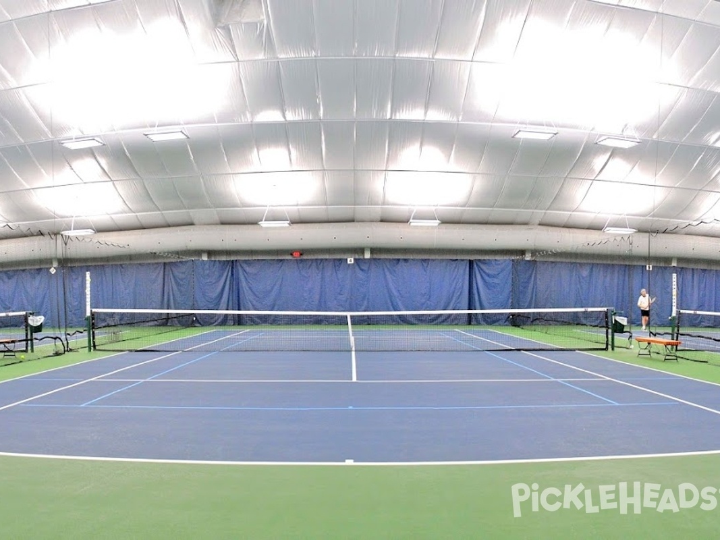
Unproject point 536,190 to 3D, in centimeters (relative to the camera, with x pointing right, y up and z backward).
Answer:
(717, 326, -1969)

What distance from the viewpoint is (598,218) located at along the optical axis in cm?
2163

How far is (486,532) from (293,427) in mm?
2969

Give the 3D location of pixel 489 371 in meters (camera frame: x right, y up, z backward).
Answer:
(2.60, -2.04, -9.70)

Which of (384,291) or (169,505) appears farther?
(384,291)

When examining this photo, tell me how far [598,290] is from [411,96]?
49.2ft

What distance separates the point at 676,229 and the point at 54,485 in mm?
25644

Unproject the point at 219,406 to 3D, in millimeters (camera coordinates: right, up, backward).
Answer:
(-1974, -1918, -6667)

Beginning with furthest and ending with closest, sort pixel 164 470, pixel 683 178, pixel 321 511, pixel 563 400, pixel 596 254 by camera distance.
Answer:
pixel 596 254 → pixel 683 178 → pixel 563 400 → pixel 164 470 → pixel 321 511

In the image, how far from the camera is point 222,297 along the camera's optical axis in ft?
77.9

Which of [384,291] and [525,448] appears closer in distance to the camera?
[525,448]

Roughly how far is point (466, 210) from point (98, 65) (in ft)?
47.9

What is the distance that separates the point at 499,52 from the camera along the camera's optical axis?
13.9 meters

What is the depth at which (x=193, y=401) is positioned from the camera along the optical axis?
694 cm

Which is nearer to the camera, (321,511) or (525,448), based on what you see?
(321,511)

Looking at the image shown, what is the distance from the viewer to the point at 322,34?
1335cm

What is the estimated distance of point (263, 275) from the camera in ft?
78.3

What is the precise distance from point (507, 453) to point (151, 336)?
1658 cm

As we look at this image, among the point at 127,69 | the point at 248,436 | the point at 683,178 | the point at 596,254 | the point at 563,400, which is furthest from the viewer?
the point at 596,254

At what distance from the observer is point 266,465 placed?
437 centimetres

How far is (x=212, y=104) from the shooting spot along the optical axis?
1535 centimetres

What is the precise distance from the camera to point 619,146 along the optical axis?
15.6 m

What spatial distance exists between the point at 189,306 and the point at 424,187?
13.1 metres
